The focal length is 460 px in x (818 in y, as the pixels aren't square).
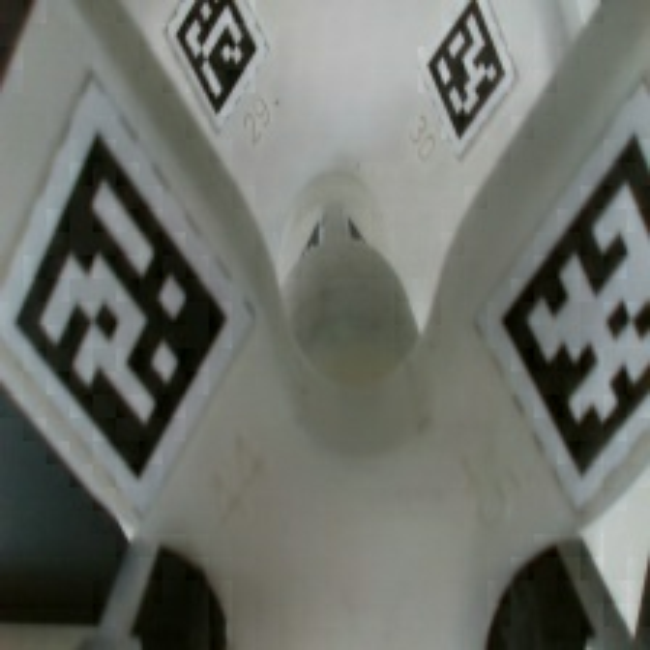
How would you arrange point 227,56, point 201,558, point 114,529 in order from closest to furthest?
point 201,558, point 227,56, point 114,529

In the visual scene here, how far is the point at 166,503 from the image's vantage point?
0.069m

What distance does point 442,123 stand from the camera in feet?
0.556

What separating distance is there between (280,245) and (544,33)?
0.103 metres

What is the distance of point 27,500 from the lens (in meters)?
0.198

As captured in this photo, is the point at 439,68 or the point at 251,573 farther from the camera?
the point at 439,68

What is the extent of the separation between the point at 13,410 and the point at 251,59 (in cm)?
12.9

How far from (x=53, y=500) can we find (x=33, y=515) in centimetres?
1.0

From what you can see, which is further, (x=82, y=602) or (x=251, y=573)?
(x=82, y=602)

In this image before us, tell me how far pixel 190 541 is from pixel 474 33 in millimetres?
140

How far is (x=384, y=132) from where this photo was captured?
169mm

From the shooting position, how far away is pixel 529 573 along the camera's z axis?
71 mm

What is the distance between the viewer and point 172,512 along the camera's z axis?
69 mm

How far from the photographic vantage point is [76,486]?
0.648 ft

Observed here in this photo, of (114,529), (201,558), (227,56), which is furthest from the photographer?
(114,529)

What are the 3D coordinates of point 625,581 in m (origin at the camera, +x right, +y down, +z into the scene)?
(0.116, 0.058, 0.181)

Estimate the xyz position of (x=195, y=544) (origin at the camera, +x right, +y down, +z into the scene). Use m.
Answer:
(-0.021, 0.019, 0.071)

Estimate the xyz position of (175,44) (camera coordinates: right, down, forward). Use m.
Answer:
(-0.054, -0.054, 0.161)

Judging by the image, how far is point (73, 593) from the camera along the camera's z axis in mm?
208

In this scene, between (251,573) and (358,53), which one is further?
(358,53)

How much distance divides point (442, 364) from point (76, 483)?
186mm

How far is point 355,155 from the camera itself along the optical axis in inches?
6.72

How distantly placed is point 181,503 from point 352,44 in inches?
4.79
